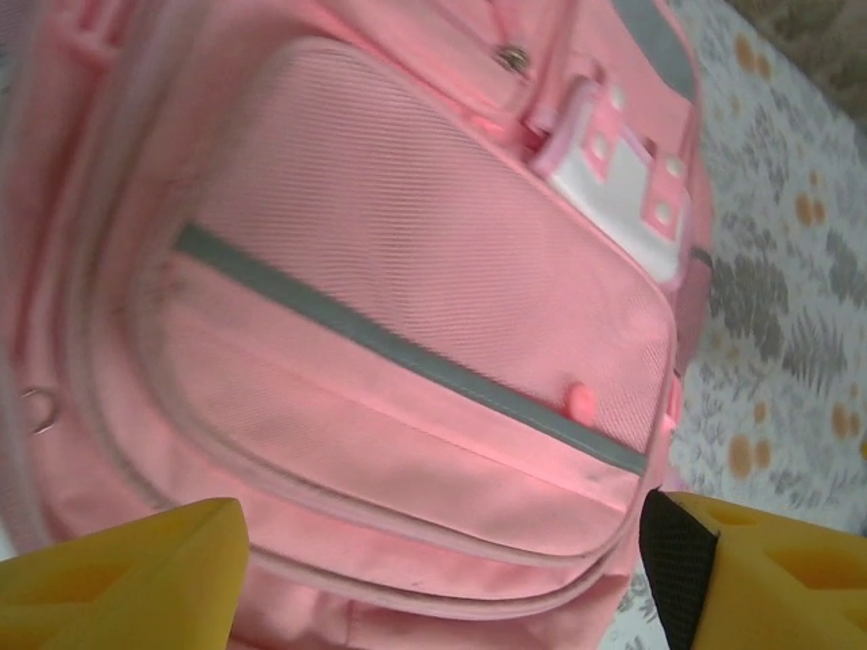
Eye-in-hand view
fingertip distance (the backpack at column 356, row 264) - 4.3 inches
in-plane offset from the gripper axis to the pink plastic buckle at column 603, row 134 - 3.1 inches to the right; 1.7 inches up
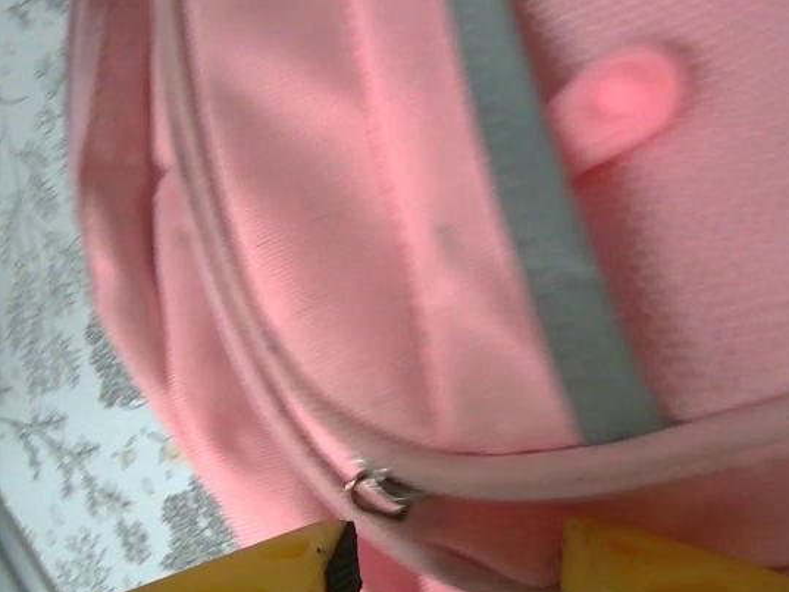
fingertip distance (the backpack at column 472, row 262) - 1.8 inches
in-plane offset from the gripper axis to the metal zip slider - 0.5 inches to the left; 0.3 inches up
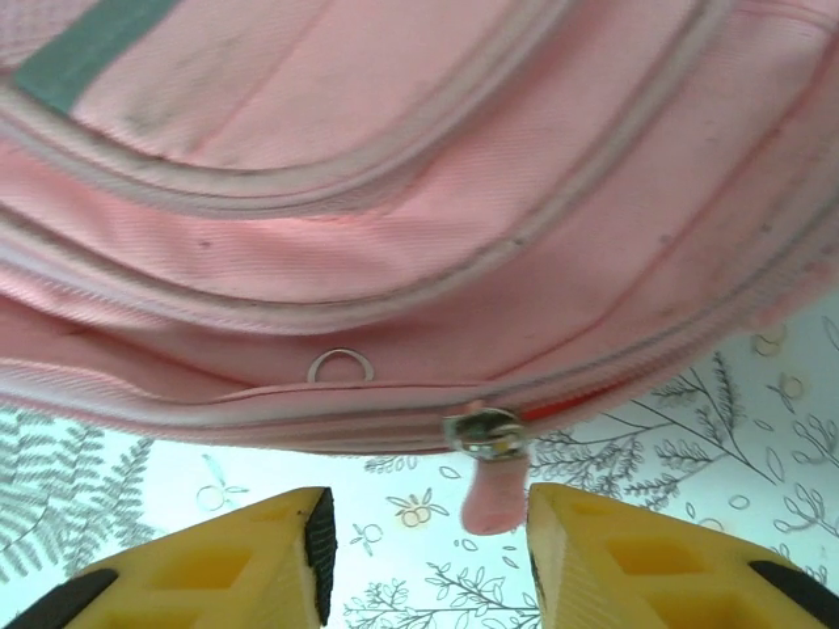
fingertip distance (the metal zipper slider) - 0.8 inches
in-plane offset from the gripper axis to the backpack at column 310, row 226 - 1.0 inches to the left; 1.7 inches up
